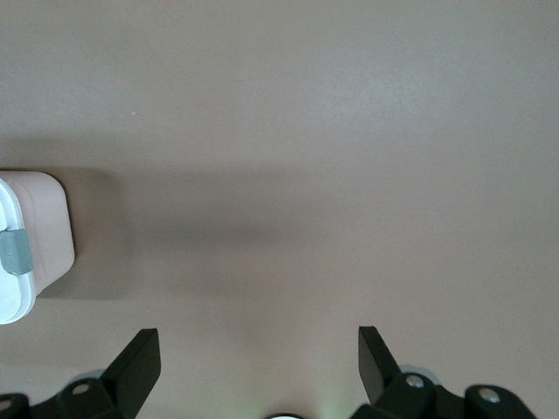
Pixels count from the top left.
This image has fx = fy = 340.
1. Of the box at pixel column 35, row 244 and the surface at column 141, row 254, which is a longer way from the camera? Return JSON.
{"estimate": "surface at column 141, row 254"}
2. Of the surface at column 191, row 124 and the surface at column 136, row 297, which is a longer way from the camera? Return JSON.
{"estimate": "surface at column 136, row 297"}
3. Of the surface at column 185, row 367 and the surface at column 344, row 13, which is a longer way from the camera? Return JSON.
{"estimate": "surface at column 185, row 367"}
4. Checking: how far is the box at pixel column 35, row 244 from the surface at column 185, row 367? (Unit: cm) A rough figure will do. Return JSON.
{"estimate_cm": 36}
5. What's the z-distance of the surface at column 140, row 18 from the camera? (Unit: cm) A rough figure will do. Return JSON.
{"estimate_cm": 52}
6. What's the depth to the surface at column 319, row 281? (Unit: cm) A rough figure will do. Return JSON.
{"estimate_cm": 61}
